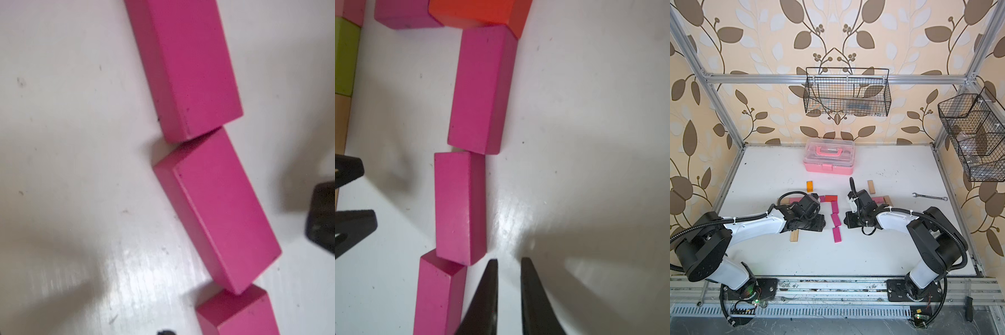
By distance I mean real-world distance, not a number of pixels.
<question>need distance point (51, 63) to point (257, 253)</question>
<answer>11.1 centimetres</answer>
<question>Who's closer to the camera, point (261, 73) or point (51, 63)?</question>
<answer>point (51, 63)</answer>
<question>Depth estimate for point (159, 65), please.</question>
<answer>11.1 centimetres</answer>
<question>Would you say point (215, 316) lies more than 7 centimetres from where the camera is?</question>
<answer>yep</answer>
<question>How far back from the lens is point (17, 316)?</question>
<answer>9.5 centimetres</answer>
